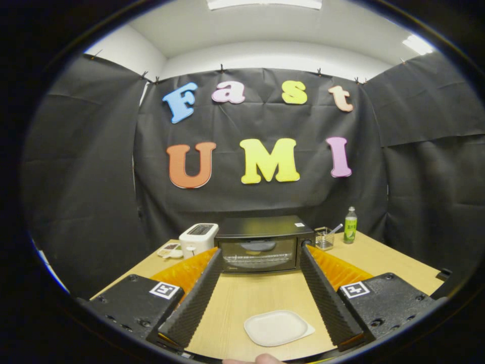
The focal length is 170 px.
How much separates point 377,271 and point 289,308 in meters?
0.356

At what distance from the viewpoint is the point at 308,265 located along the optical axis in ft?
0.354

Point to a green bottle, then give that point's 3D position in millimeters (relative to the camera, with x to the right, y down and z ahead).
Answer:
(350, 225), at (495, 230, 619)

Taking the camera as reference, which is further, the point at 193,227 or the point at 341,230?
the point at 341,230

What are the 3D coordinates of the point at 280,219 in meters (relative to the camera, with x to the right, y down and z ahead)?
(0.149, 0.171, 0.627)

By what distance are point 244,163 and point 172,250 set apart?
670 millimetres

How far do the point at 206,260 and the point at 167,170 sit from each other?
3.192 feet

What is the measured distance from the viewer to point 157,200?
3.102 feet

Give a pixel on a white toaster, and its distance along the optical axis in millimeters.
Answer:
(198, 237), 550 millimeters

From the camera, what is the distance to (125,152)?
875mm

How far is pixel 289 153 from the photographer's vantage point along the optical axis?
961 millimetres

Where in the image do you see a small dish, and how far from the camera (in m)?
(169, 250), 0.667 m

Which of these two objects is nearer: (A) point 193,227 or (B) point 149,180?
(A) point 193,227

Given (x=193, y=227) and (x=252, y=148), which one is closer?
(x=193, y=227)

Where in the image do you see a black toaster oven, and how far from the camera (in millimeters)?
[260, 244], 479 millimeters

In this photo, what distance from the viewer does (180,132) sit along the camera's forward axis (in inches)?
39.48

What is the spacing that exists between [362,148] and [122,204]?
1.645 m

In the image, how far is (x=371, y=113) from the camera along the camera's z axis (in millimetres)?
904

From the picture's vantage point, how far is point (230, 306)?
1.089 feet

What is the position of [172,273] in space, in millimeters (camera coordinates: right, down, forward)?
(-52, 72, 92)

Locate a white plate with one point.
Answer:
[276,327]

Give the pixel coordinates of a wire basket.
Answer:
[325,237]

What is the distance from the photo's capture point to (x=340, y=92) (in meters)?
0.965
